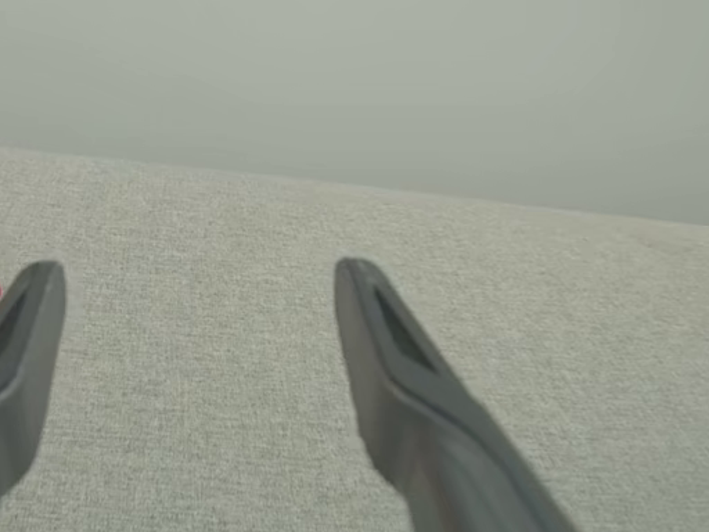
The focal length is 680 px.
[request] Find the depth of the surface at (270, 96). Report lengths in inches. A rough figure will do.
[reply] 26 in.
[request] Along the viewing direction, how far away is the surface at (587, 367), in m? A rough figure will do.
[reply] 0.36 m.
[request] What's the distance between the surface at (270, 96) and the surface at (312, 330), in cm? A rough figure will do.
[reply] 40 cm.
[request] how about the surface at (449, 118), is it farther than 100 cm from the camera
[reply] No.
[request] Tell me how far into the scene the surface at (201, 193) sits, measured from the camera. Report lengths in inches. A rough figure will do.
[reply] 16 in.
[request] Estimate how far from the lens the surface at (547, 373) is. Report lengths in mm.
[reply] 344 mm.
